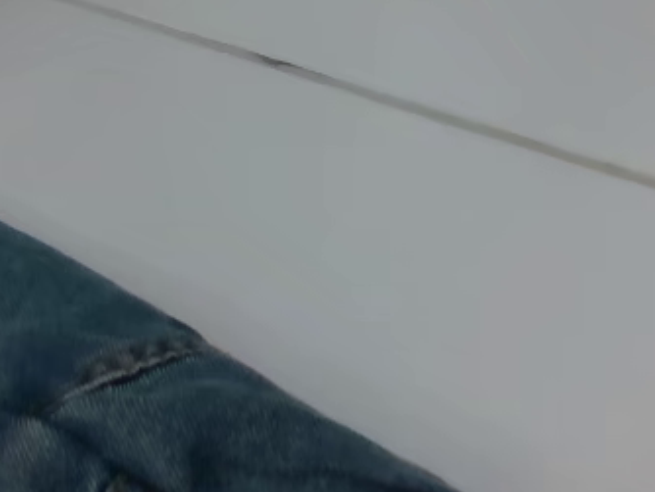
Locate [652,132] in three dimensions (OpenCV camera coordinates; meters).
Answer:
(0.100, -0.036, 0.379)

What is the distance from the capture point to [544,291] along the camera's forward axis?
32.9 cm

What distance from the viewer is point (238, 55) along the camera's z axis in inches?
15.82

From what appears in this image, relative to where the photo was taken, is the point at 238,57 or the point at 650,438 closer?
the point at 650,438

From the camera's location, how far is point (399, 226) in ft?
1.13

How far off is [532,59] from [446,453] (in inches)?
6.50

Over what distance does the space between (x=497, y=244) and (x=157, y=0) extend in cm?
16.3

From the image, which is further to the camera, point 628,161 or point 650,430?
point 628,161

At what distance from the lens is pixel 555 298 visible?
0.33m

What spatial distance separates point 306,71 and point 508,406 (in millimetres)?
146

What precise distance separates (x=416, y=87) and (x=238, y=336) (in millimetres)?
121

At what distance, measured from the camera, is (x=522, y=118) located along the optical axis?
1.252 feet

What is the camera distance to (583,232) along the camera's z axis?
1.135ft

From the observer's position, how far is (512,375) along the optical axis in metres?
0.31

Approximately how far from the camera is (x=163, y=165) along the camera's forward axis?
360mm

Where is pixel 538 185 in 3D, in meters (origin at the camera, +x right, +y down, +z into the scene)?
(0.063, -0.018, 0.360)

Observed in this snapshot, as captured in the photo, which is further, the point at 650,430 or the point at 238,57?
the point at 238,57

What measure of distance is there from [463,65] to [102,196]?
132 millimetres

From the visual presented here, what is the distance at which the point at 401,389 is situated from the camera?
0.995 feet

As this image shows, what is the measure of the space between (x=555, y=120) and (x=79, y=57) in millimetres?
159

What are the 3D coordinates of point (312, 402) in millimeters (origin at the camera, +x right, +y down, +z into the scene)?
(-4, 39, 299)
